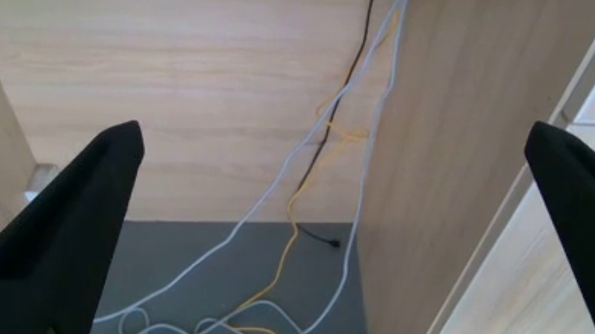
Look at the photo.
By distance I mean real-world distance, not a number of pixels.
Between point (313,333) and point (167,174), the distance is 48 centimeters.
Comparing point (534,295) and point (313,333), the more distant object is point (313,333).
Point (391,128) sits 94 centimeters from the camera.
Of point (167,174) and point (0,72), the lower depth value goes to point (0,72).
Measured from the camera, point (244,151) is 112 centimeters away.
